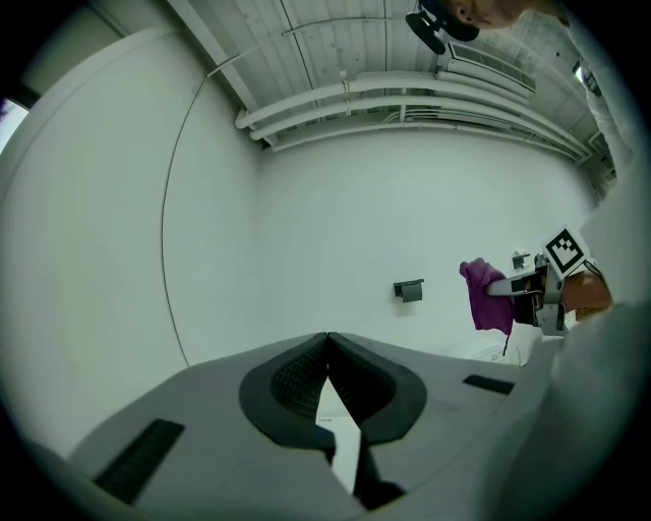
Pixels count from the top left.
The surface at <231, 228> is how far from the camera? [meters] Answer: 0.99 m
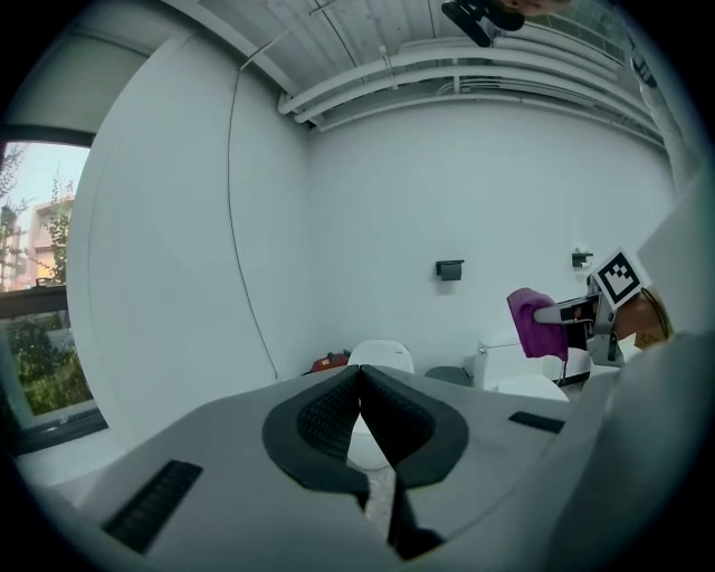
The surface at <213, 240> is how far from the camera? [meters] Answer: 0.73 m
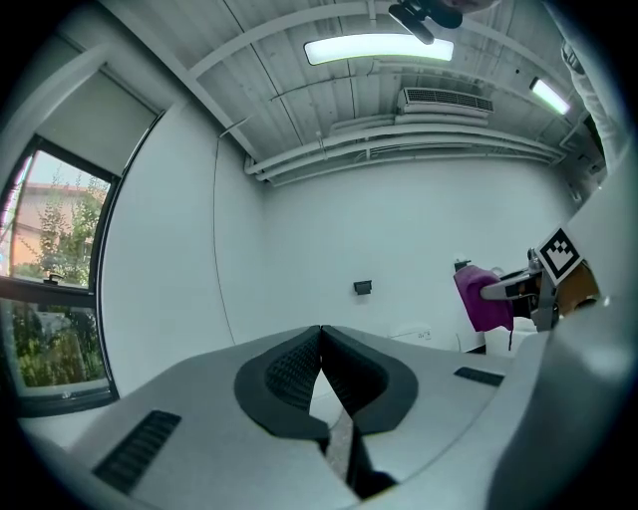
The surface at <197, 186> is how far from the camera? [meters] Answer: 1.03 m
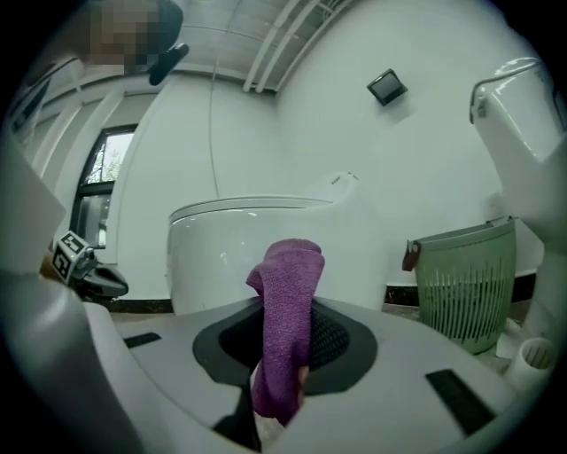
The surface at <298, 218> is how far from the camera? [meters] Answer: 0.22 m
